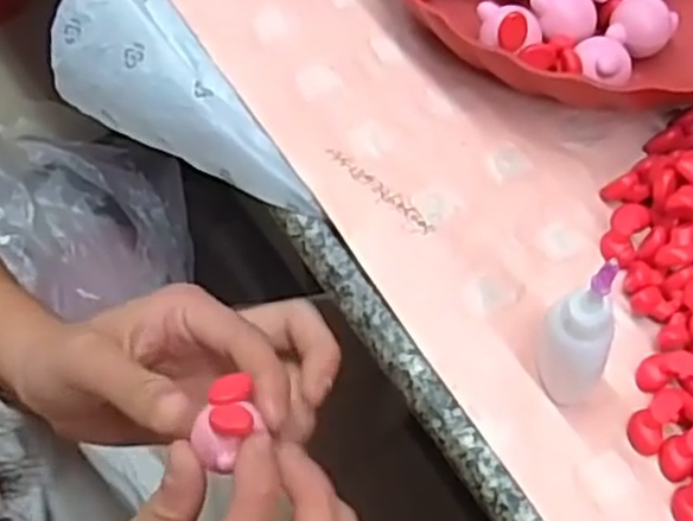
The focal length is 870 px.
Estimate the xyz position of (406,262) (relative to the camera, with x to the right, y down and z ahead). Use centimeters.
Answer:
(2.6, 0.1, 37.0)

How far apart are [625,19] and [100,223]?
763 mm

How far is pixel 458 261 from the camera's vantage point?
36.9 centimetres

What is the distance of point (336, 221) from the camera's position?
0.38 meters

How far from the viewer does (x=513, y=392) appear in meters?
0.34

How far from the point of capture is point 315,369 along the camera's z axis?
14.91 inches

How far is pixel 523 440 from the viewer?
336 millimetres

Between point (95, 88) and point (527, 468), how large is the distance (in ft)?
0.87

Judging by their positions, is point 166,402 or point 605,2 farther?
point 605,2

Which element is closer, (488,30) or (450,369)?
(450,369)

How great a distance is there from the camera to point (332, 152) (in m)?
0.39

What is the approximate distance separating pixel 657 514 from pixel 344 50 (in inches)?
9.97

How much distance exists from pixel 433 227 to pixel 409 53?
98 millimetres

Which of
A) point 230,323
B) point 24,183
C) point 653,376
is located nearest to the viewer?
point 653,376

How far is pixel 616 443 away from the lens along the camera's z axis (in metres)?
0.33

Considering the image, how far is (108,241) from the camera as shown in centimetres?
104.0

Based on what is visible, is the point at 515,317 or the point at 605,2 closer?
the point at 515,317

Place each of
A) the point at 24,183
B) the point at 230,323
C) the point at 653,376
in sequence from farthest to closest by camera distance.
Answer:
the point at 24,183, the point at 230,323, the point at 653,376

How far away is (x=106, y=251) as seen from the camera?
1.04 m

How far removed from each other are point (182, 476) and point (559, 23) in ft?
0.86

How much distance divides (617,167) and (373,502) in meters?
0.39

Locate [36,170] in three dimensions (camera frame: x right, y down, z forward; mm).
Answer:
(-346, -102, 1026)

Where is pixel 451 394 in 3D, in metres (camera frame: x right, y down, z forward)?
(0.043, 0.054, 0.348)
